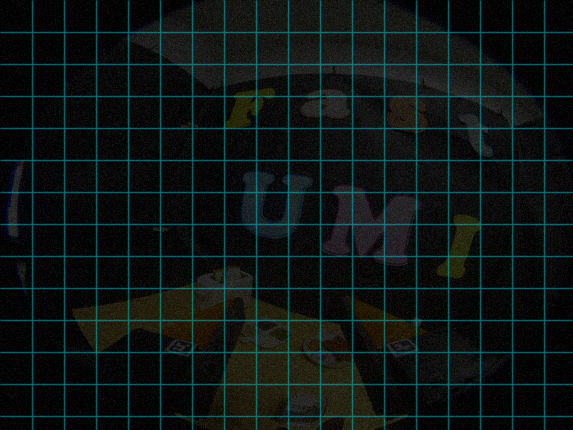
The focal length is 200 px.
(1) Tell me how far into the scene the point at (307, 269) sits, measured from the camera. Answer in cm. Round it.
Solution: 75cm
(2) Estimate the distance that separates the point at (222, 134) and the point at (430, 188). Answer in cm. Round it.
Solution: 103cm
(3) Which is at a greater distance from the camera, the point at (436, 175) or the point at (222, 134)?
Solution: the point at (222, 134)
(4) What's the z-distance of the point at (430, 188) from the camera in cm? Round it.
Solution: 58cm
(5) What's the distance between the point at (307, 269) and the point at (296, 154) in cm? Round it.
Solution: 54cm
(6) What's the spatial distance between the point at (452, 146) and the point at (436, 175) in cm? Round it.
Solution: 19cm
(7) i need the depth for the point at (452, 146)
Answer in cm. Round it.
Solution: 53cm
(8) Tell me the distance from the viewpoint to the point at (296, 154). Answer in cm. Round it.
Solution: 78cm
